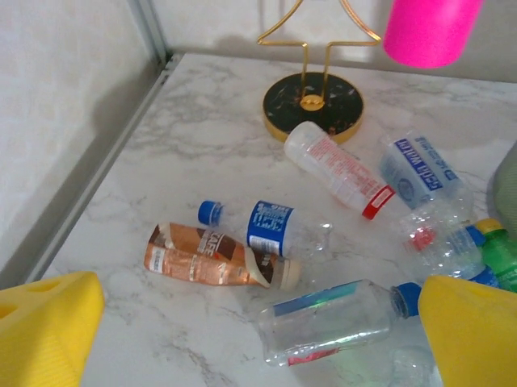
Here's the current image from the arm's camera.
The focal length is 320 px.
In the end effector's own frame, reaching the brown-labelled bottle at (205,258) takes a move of 5.7 cm to the left, 14.5 cm down and 17.8 cm forward.
